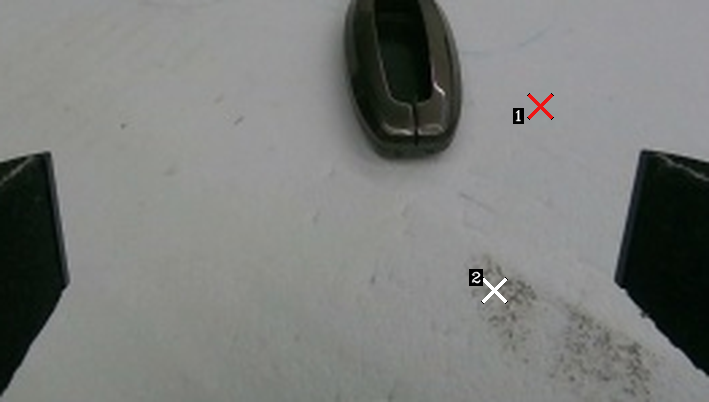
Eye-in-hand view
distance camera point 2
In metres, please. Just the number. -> 0.175
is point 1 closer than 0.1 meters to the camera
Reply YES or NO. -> NO
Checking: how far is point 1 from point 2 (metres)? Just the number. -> 0.079
